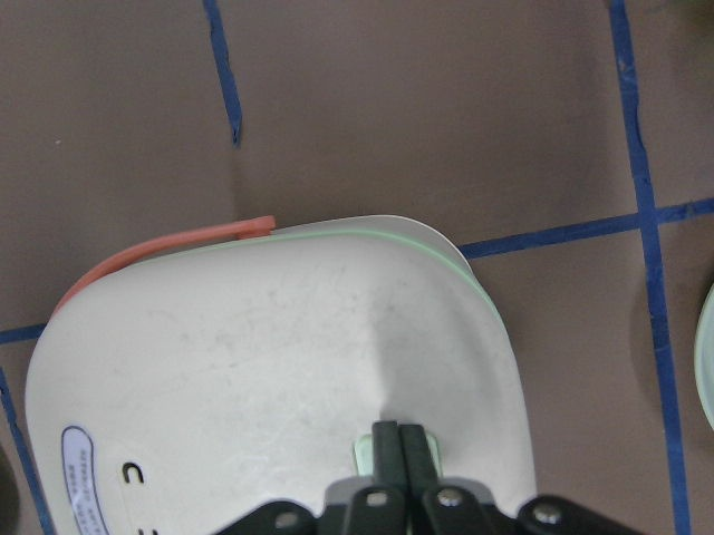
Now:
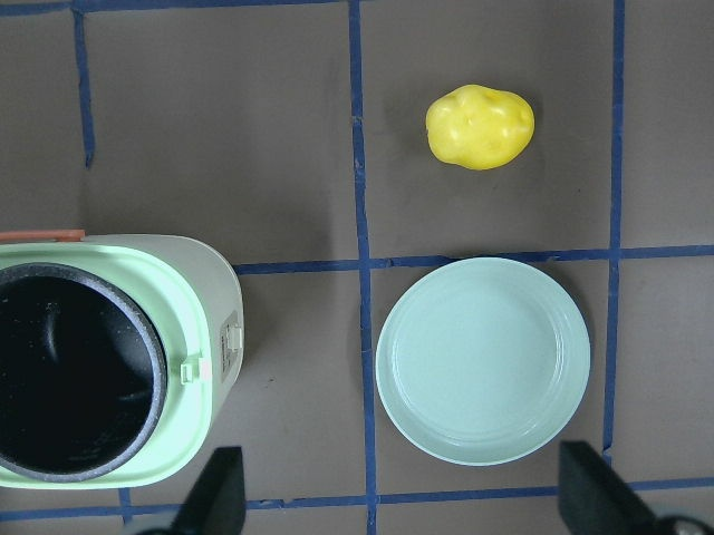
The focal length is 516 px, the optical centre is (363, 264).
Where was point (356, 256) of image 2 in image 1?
[633, 209]
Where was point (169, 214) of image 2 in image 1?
[351, 190]
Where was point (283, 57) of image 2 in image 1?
out of view
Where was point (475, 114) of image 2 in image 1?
out of view
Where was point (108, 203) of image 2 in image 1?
[270, 188]
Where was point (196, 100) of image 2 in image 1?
[370, 20]
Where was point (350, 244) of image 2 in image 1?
[623, 193]
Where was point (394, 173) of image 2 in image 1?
[684, 69]
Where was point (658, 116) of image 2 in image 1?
out of view
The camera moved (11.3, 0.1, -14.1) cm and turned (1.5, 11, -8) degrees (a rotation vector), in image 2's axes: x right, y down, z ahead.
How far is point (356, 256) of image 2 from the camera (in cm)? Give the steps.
Match in image 1: (633, 209)
Lens distortion: small
With the camera's turn undone = (633, 209) rotated by (-1.5, -11, 8) degrees = (521, 255)
Disparity in x = 521 - 356 = 165 px
Pixels from centre = 521 - 363 = 158 px
Depth = (focal length * move right - pixels from centre * move ahead) / disparity = (516 * 11.3 - 158 * (-14.1)) / 165 = (5830.8 - (-2227.8)) / 165 = 8058.6 / 165 = 48.8 cm
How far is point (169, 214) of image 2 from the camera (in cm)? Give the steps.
Match in image 1: (351, 190)
Lens distortion: small
With the camera's turn undone = (351, 190) rotated by (-1.5, -11, 8) degrees = (261, 194)
Disparity in x = 261 - 169 = 92 px
Pixels from centre = 261 - 363 = -102 px
Depth = (focal length * move right - pixels from centre * move ahead) / disparity = (516 * 11.3 - (-102) * (-14.1)) / 92 = (5830.8 - 1438.2) / 92 = 4392.6 / 92 = 47.7 cm
